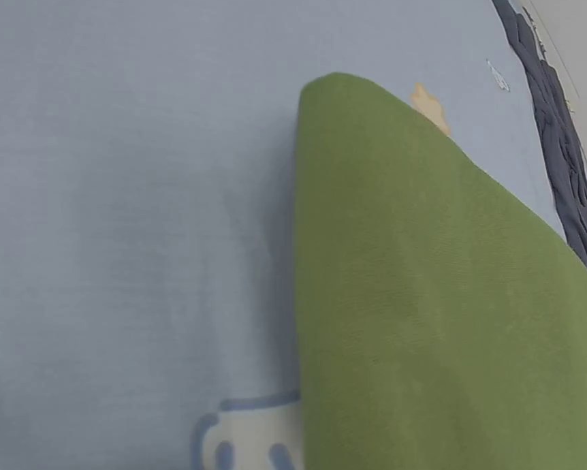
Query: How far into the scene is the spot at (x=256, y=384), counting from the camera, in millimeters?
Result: 92
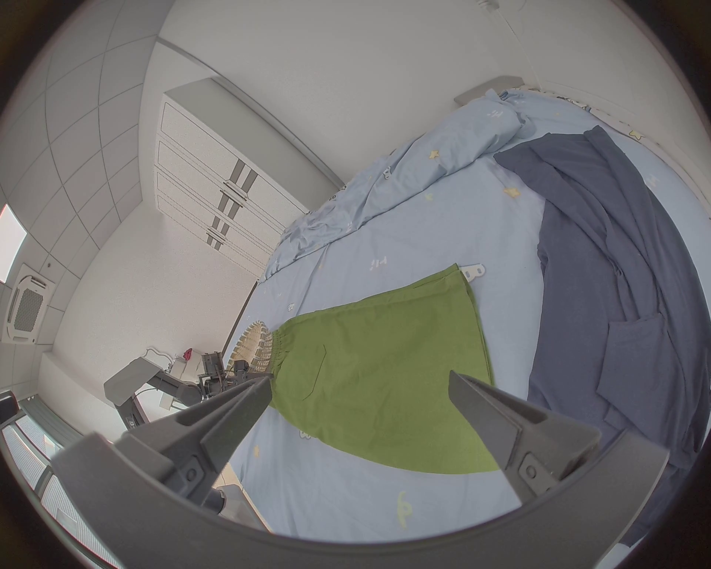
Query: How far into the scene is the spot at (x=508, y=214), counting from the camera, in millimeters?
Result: 272
